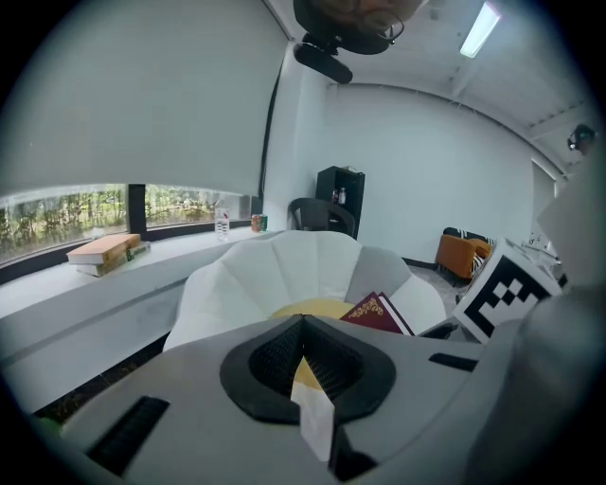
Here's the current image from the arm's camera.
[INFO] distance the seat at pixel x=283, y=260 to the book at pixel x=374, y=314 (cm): 50
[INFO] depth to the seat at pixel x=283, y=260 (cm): 63
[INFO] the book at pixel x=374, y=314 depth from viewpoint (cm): 16
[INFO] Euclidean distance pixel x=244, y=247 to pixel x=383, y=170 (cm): 207
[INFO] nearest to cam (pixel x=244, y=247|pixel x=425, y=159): pixel x=244, y=247
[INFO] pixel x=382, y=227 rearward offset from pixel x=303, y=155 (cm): 64
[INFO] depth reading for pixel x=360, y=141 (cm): 173
